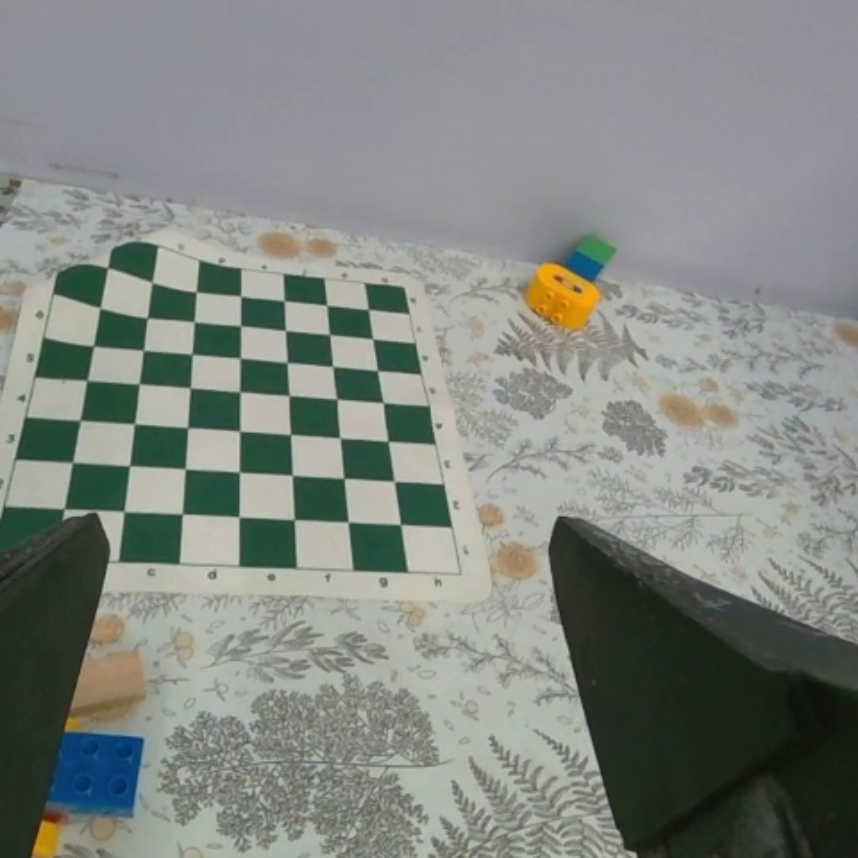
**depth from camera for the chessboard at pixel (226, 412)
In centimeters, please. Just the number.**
56.3

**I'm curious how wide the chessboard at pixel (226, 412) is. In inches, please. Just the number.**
13.1

